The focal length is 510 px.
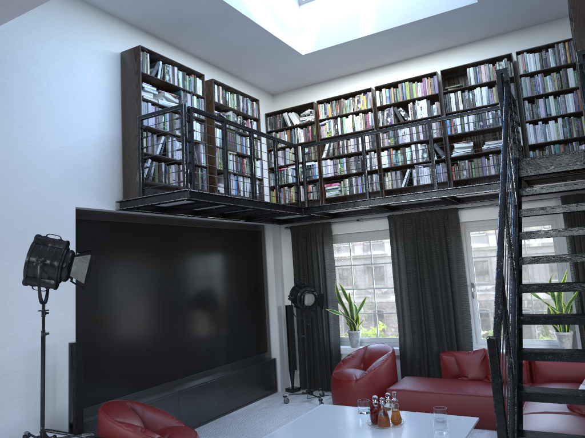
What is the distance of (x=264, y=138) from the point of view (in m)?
7.74

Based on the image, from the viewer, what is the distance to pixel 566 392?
8.54ft

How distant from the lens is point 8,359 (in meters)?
4.02

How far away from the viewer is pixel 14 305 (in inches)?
162

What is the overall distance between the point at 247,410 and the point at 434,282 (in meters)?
2.88

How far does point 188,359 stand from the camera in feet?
19.4

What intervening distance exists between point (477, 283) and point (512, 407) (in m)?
4.05

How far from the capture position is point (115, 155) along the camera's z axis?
205 inches

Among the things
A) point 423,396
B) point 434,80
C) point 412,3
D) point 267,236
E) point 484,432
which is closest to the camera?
point 484,432

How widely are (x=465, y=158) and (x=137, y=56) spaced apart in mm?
4122

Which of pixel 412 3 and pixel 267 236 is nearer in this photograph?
pixel 412 3

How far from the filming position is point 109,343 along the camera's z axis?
500cm

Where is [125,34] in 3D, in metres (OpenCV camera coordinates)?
(-1.82, -1.80, 5.54)

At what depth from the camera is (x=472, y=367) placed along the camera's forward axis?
224 inches

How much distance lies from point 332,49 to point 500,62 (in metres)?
2.07

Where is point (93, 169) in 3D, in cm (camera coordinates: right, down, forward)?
(-195, -29, 495)

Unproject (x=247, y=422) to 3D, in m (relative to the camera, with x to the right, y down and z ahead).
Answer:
(-0.53, 2.61, 5.89)

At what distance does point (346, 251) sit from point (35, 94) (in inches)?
179

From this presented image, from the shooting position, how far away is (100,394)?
484cm

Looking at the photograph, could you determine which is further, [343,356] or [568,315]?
[343,356]

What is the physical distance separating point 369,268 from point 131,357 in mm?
3455

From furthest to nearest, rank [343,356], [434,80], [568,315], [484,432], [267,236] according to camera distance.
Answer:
[267,236] > [343,356] > [434,80] > [484,432] > [568,315]
